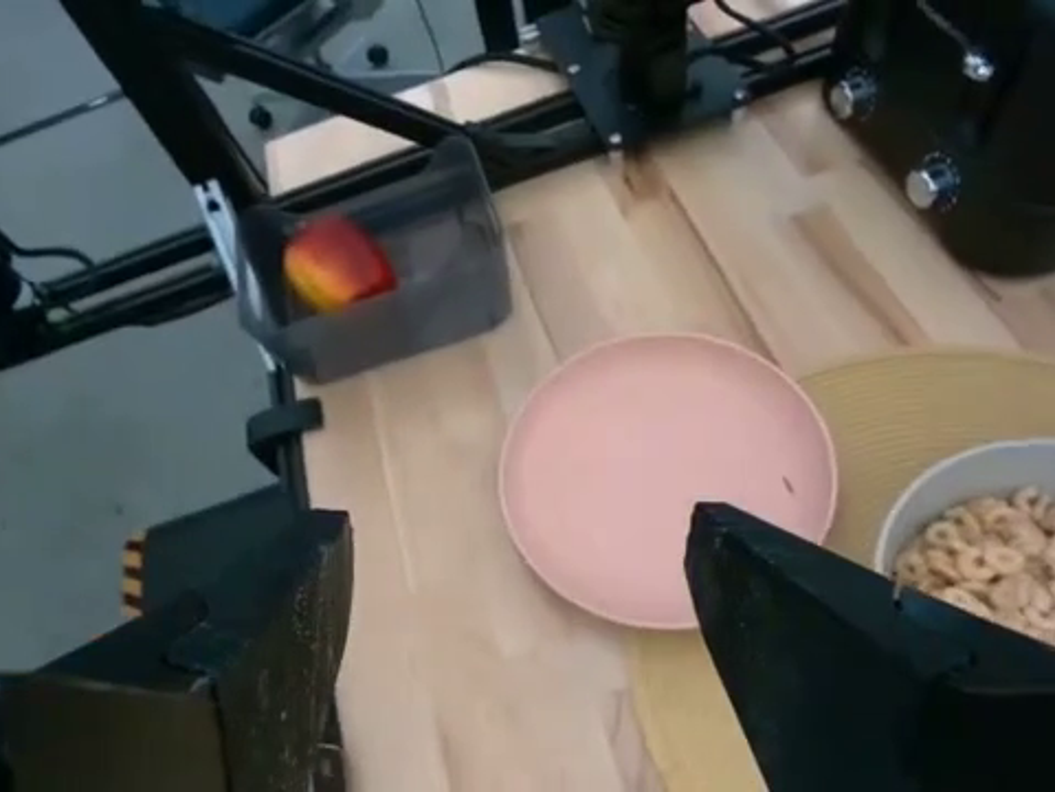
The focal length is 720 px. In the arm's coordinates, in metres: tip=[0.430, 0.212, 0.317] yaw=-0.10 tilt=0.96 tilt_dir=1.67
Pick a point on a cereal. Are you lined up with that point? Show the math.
Cereal: pixel (1040, 564)
Spot straight below the gripper: (642, 760)
Error right in the image ≈ 0.197 m
Error up in the image ≈ 0.073 m
Image right, in the arm's axes = (cos(yaw), sin(yaw)) = (cos(-0.10), sin(-0.10)) = (0.995, -0.100)
Image up, in the arm's axes = (-sin(yaw), cos(yaw)) = (0.100, 0.995)
Move = error right × image right + error up × image up = 0.197 × (0.995, -0.100) + 0.073 × (0.100, 0.995) = (0.203, 0.053) m
Goal = tip + move = (0.430, 0.212) + (0.203, 0.053) = (0.633, 0.265) m
Distance to move = √(0.203² + 0.053²) = 0.210 m
Lined up (within 0.02 m)? 0.210 ≥ 0.02, so no
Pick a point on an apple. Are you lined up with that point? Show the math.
Apple: pixel (337, 260)
Spot straight below the gripper: (642, 760)
Error right in the image ≈ -0.172 m
Error up in the image ≈ 0.325 m
Image right, in the arm's axes = (cos(yaw), sin(yaw)) = (cos(-0.10), sin(-0.10)) = (0.995, -0.100)
Image up, in the arm's axes = (-sin(yaw), cos(yaw)) = (0.100, 0.995)
Move = error right × image right + error up × image up = -0.172 × (0.995, -0.100) + 0.325 × (0.100, 0.995) = (-0.139, 0.341) m
Goal = tip + move = (0.430, 0.212) + (-0.139, 0.341) = (0.291, 0.553) m
Distance to move = √((-0.139)² + 0.341²) = 0.368 m
Lined up (within 0.02 m)? 0.368 ≥ 0.02, so no
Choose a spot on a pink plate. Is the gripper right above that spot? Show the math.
Pink plate: pixel (669, 421)
Spot straight below the gripper: (642, 760)
Error right in the image ≈ 0.043 m
Error up in the image ≈ 0.201 m
Image right, in the arm's axes = (cos(yaw), sin(yaw)) = (cos(-0.10), sin(-0.10)) = (0.995, -0.100)
Image up, in the arm's axes = (-sin(yaw), cos(yaw)) = (0.100, 0.995)
Move = error right × image right + error up × image up = 0.043 × (0.995, -0.100) + 0.201 × (0.100, 0.995) = (0.063, 0.196) m
Goal = tip + move = (0.430, 0.212) + (0.063, 0.196) = (0.493, 0.408) m
Distance to move = √(0.063² + 0.196²) = 0.206 m
Lined up (within 0.02 m)? 0.206 ≥ 0.02, so no
